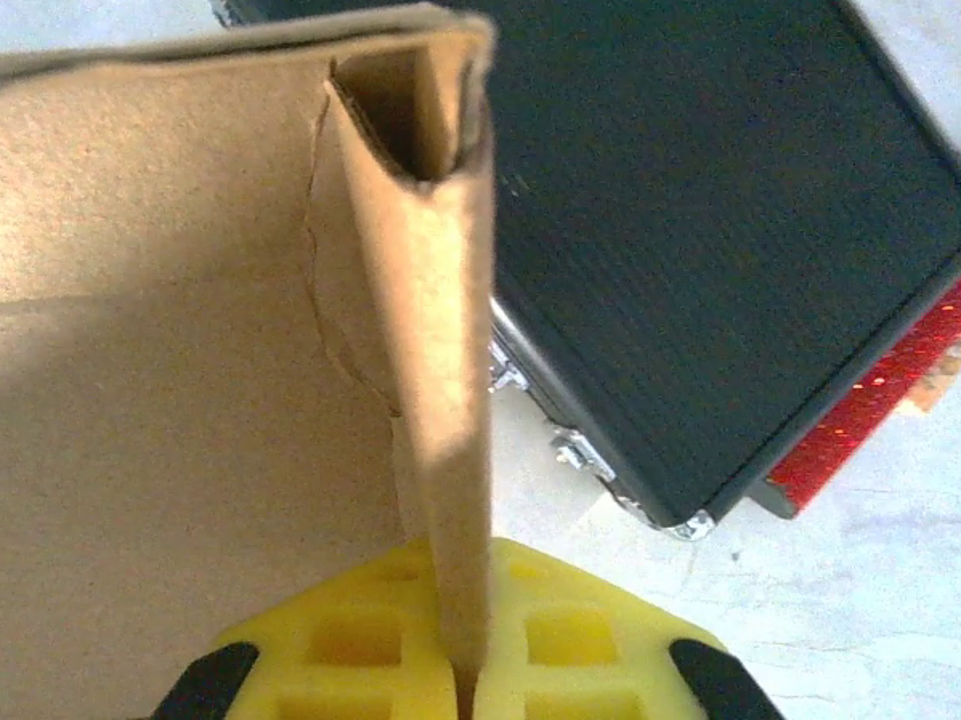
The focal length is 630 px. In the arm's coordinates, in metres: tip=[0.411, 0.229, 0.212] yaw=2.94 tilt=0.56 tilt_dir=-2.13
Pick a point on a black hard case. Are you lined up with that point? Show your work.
Black hard case: pixel (716, 223)
Spot straight below the gripper: (380, 460)
Error right in the picture ≈ 0.131 m
Error up in the picture ≈ 0.087 m
Picture right, in the arm's axes = (cos(yaw), sin(yaw)) = (cos(2.94), sin(2.94)) = (-0.980, 0.200)
Picture up, in the arm's axes = (-sin(yaw), cos(yaw)) = (-0.200, -0.980)
Move = error right × picture right + error up × picture up = 0.131 × (-0.980, 0.200) + 0.087 × (-0.200, -0.980) = (-0.146, -0.059) m
New position = tip + move = (0.411, 0.229) + (-0.146, -0.059) = (0.265, 0.170) m
Distance to move = √((-0.146)² + (-0.059)²) = 0.157 m
Lined up (within 0.02 m)? 0.157 ≥ 0.02, so no
